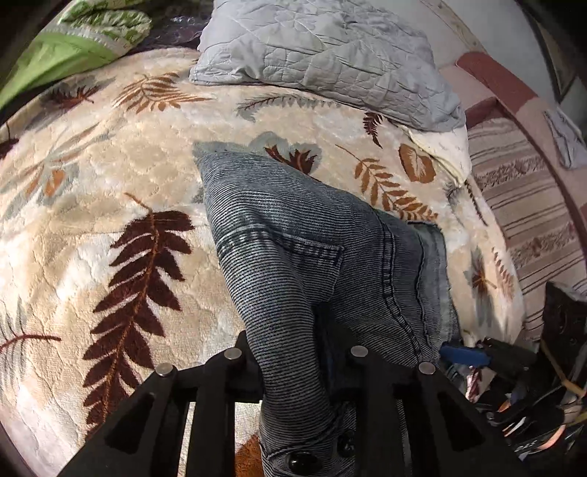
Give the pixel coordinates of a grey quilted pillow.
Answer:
(323, 55)

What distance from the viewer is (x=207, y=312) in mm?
128

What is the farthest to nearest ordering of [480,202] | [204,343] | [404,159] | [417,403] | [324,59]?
[480,202] → [404,159] → [324,59] → [204,343] → [417,403]

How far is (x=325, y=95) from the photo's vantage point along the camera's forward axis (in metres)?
0.349

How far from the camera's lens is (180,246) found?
0.140m

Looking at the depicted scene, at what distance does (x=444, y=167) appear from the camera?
420 millimetres

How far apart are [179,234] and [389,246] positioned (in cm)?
14.3

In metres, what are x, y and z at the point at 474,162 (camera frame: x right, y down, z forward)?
(0.604, -0.298, 0.519)

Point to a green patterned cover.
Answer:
(73,40)

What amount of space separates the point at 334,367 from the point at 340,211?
82mm

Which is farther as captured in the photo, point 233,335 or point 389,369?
point 233,335

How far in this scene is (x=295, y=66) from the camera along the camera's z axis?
283mm

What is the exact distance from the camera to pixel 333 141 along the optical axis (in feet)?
0.943

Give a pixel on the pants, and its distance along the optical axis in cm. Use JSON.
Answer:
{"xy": [293, 264], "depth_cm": 10.7}

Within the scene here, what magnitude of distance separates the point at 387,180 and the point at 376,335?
0.827 feet

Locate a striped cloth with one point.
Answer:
(525, 205)

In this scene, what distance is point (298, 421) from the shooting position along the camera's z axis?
0.072m

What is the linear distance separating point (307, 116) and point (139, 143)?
0.243 m

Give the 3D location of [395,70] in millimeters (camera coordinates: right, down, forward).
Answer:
(206, -363, 305)

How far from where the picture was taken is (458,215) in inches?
12.94

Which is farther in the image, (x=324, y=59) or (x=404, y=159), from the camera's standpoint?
(x=404, y=159)
